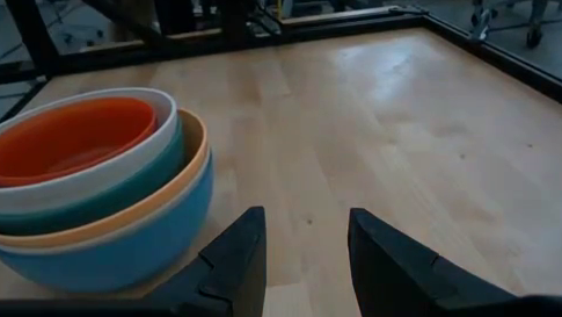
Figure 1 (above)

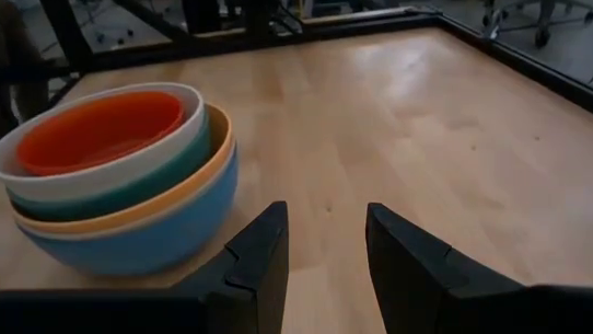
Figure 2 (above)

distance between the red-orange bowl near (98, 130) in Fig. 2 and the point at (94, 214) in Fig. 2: 0.12 m
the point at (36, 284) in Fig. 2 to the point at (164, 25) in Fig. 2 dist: 0.53 m
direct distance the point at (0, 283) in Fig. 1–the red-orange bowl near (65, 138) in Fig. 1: 0.12 m
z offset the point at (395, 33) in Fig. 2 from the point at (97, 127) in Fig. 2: 0.42 m
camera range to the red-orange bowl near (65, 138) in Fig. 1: 0.30 m
